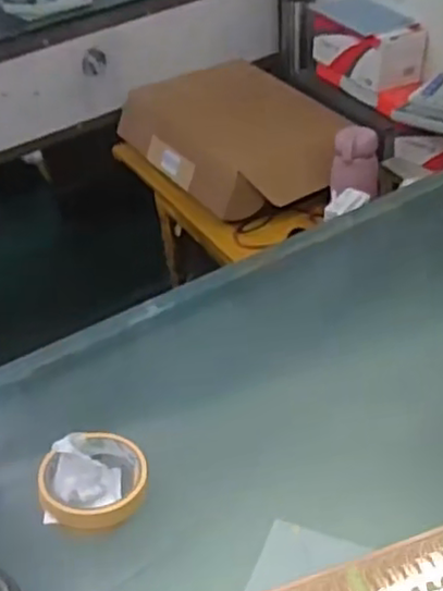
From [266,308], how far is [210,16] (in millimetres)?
769

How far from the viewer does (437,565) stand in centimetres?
52.3

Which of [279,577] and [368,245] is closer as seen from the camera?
[279,577]

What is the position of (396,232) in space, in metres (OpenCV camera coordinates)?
(0.198, -0.070, 0.807)

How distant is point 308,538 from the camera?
21.47 inches

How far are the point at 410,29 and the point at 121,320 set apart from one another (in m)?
0.73

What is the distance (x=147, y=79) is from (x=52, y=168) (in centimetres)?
69.5

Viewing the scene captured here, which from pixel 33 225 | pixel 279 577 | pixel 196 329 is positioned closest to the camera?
pixel 279 577

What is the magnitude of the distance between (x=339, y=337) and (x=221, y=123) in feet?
1.75

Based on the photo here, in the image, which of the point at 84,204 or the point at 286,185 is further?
the point at 84,204

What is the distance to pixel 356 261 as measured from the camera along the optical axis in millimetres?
795

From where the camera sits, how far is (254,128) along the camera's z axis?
3.965 ft

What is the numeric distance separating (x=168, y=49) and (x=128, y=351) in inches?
30.33

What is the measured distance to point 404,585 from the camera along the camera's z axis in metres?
0.51

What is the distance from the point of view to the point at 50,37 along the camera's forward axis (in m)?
1.29

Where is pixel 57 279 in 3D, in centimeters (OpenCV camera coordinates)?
(-45.6, -3.9, 204.5)

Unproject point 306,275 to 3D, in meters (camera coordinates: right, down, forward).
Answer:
(0.095, -0.020, 0.799)

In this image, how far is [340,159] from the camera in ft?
3.60

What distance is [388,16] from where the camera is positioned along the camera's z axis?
4.084ft

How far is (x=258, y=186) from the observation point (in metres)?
1.13

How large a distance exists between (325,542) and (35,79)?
1.02m

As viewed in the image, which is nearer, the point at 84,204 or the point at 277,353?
the point at 277,353

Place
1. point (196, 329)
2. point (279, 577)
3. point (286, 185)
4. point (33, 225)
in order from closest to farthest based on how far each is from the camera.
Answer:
point (279, 577), point (196, 329), point (286, 185), point (33, 225)
